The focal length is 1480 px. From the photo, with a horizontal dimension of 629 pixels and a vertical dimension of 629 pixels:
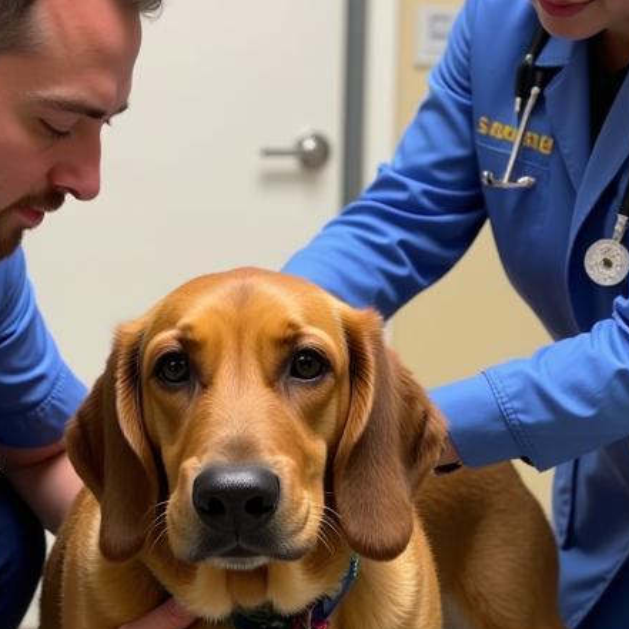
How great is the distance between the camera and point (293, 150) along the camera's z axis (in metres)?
4.02

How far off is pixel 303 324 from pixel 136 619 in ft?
1.08

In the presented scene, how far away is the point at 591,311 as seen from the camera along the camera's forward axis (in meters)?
1.79

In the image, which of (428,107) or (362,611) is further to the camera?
(428,107)

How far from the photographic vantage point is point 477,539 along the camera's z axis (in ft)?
5.86

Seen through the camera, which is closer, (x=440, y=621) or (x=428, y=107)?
(x=440, y=621)

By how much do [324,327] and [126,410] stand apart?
0.67 ft

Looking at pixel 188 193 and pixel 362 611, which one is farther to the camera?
pixel 188 193

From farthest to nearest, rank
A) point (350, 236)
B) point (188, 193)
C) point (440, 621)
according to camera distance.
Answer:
point (188, 193), point (350, 236), point (440, 621)

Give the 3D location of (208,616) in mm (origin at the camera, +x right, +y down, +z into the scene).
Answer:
(-101, 290, 1403)

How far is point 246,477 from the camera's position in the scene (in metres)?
1.23

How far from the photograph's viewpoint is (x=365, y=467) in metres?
1.39

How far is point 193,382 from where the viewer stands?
4.51ft

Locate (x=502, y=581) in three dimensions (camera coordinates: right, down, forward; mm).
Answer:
(226, 320, 1765)

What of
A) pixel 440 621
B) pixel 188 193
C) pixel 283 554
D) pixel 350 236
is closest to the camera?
pixel 283 554

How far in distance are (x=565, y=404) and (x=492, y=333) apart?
2.60 m

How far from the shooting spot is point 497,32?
6.19ft

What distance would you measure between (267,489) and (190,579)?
199 mm

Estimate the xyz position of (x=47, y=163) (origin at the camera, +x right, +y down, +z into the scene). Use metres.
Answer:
(-0.26, -0.15, 1.44)

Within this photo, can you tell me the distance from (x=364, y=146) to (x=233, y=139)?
14.1 inches

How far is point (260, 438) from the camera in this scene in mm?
1283

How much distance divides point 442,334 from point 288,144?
67cm

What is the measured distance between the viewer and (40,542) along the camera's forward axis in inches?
80.3
